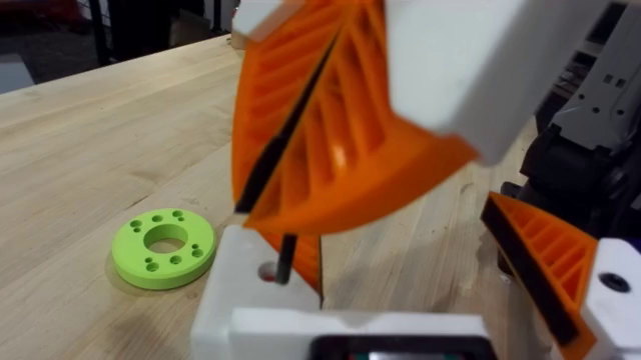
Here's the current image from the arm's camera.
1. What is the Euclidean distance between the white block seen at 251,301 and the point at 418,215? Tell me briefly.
Somewhere around 0.375 meters.
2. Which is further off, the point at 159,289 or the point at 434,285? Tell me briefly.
The point at 434,285, it's more distant.
